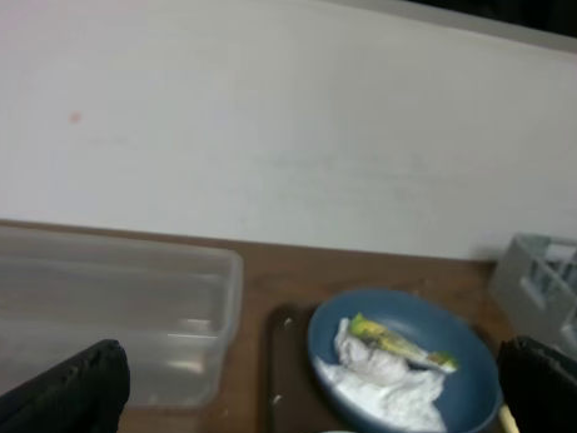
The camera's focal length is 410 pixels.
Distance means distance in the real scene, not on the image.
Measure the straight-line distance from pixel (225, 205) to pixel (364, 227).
Roughly 22.3 centimetres in a straight line.
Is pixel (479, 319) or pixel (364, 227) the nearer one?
Going with pixel (479, 319).
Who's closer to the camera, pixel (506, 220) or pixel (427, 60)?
That would be pixel (427, 60).
